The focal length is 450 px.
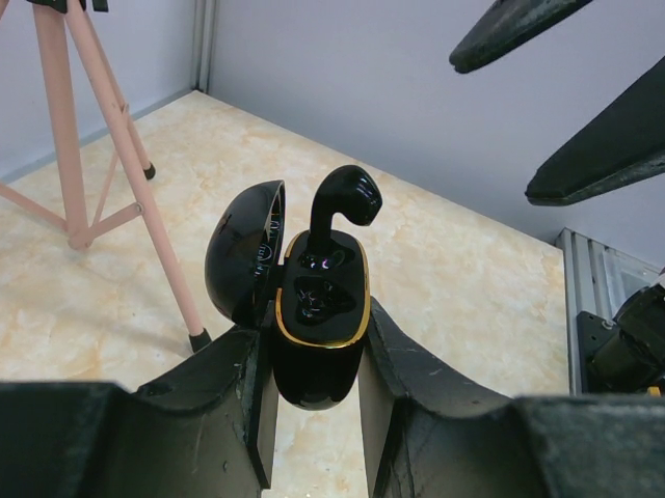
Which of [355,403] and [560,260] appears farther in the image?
[560,260]

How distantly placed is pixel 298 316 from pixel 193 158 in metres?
0.620

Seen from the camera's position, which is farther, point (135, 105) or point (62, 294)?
point (135, 105)

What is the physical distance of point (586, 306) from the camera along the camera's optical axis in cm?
65.2

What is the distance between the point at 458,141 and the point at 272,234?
0.722 m

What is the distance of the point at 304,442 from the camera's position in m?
0.397

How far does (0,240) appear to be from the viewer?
0.466 meters

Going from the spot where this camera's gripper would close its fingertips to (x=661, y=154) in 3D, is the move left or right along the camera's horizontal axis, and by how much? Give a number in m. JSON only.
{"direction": "right", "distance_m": 0.073}

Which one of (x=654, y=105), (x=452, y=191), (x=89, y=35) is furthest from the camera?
(x=452, y=191)

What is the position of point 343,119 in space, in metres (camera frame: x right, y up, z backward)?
(0.019, 0.238, -0.827)

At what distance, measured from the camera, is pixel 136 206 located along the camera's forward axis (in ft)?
1.171

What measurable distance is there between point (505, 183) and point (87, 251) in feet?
2.159

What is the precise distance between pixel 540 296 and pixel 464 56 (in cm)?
62.0

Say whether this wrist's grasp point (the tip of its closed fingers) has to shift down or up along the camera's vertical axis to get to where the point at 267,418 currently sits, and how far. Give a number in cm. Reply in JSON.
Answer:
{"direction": "down", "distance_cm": 1.9}

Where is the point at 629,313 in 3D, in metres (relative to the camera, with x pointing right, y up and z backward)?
(0.313, -0.069, -0.481)

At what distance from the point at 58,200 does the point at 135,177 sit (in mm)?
258

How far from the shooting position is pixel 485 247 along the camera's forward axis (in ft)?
2.279

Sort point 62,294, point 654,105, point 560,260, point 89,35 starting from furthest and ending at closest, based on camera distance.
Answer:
point 560,260 → point 62,294 → point 89,35 → point 654,105

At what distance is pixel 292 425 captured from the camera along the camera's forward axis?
15.97 inches

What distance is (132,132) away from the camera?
1.661ft

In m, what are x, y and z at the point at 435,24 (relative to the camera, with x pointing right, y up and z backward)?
(0.157, 0.342, -0.685)

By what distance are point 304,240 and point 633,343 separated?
509 mm

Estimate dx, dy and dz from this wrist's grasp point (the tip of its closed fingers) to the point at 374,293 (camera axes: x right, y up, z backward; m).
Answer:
(0.057, -0.035, -0.410)

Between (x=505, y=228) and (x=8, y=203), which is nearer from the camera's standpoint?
(x=8, y=203)

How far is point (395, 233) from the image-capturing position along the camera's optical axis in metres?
0.661

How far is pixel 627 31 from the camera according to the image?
0.612 m

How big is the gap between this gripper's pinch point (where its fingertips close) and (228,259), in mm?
58
